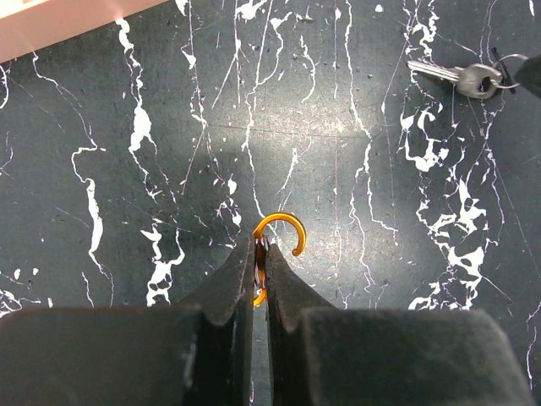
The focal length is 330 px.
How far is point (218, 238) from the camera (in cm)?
22.4
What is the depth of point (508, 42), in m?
0.217
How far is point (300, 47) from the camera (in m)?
0.209
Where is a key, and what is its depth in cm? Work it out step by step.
Location: (472, 82)
Edges: (409, 67), (493, 84)
Size in pixels = sqrt((493 - 409)^2 + (84 - 67)^2) = 86 px
Real size ≈ 5.9 cm
Depth = focal length * real size / size in pixels = 330 * 5.9 / 86 = 22.6 cm
